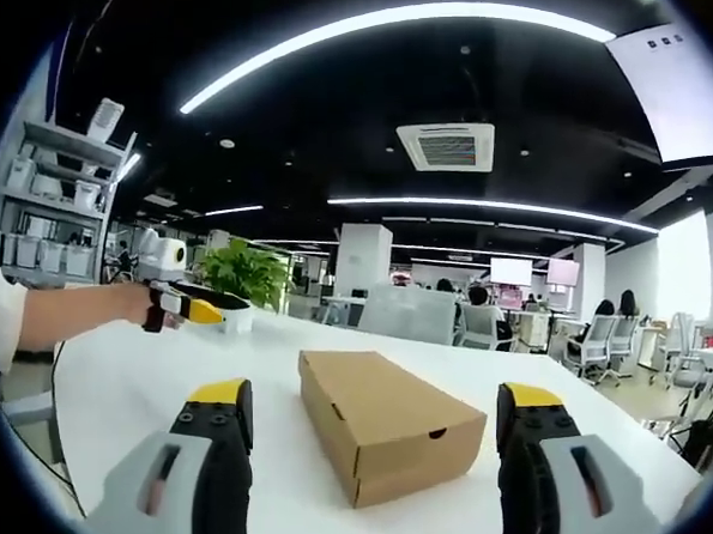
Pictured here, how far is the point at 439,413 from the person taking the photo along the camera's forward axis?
22.9cm

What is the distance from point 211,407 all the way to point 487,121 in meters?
2.700

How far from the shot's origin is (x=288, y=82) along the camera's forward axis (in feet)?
6.111

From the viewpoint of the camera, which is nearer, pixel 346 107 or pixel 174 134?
pixel 346 107

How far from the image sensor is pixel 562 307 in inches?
105.30

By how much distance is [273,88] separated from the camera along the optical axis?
6.350 feet

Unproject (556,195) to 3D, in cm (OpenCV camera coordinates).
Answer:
(309.2, -113.3, 289.0)

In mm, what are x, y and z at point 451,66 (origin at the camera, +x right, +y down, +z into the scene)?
(753, -1657, 1467)

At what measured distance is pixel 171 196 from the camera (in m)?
4.384

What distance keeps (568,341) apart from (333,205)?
450.3 centimetres

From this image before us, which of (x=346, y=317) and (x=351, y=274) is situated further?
(x=351, y=274)

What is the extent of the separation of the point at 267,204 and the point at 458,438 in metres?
5.277

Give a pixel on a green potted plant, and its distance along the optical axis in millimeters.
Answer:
[247, 273], 785 millimeters

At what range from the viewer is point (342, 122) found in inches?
97.53

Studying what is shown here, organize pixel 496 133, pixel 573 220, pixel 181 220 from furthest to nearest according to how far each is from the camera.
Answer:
pixel 181 220 > pixel 573 220 > pixel 496 133

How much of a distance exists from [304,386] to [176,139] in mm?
3982

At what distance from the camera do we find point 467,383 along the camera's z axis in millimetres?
551

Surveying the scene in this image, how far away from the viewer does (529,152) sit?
2197mm
